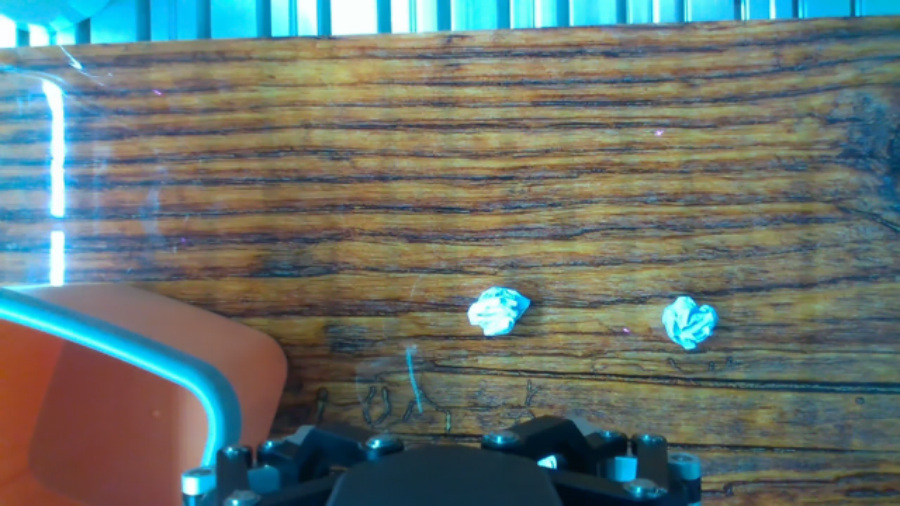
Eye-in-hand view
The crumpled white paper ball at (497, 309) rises 2.2 centimetres from the table.
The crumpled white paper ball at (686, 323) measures 3.3 centimetres across.
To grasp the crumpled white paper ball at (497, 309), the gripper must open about 2.8 centimetres.
